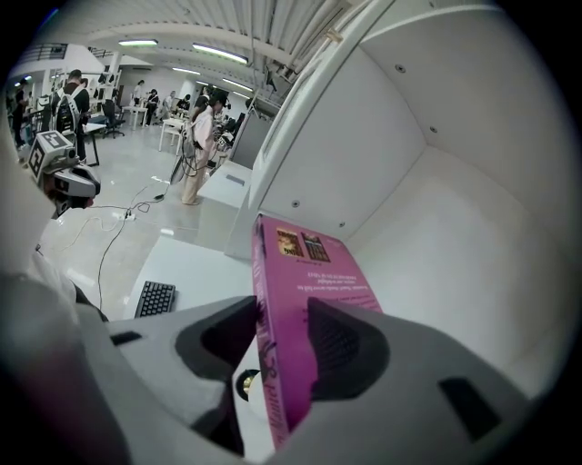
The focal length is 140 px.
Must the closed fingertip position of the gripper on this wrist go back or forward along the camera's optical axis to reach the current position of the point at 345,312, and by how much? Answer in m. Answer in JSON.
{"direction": "back", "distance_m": 0.042}

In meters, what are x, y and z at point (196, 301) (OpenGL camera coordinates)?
(-0.364, -0.290, -0.469)

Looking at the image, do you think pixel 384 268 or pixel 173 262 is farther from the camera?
pixel 173 262

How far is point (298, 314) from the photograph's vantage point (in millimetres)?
101

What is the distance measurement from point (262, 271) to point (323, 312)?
0.06 m

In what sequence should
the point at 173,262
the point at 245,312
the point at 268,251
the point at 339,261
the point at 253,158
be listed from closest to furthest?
the point at 245,312, the point at 268,251, the point at 339,261, the point at 173,262, the point at 253,158

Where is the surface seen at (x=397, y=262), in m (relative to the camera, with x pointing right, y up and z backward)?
(0.209, -0.059, -0.211)

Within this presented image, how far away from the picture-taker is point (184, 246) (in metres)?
0.62

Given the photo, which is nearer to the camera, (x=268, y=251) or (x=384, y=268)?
(x=268, y=251)

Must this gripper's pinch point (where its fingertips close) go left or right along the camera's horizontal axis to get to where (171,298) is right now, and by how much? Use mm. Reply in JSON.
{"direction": "left", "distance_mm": 430}

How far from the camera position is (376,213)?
275 millimetres

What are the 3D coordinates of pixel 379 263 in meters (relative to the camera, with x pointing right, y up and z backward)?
(0.191, -0.066, -0.244)

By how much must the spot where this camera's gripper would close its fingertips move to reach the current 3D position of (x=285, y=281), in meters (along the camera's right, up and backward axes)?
(0.007, 0.010, -0.006)

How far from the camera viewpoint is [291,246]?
13.6 cm

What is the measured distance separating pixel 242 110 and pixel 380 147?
5.86 m

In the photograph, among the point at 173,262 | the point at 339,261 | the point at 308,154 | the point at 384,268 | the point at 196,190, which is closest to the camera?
the point at 339,261

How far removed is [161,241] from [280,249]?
0.77 meters

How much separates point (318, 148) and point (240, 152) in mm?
2425

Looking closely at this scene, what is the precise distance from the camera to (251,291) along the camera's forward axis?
642 mm

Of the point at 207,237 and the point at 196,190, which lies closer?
the point at 207,237

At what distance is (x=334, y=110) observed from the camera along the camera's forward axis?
14.7 cm

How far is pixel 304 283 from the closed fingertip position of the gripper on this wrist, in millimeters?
26

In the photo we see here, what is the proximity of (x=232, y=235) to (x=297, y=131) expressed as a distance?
57.3cm

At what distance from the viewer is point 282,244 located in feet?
0.44

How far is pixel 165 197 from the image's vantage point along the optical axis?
5.642ft

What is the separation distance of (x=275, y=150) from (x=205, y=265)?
0.64 meters

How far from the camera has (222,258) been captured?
69.2 cm
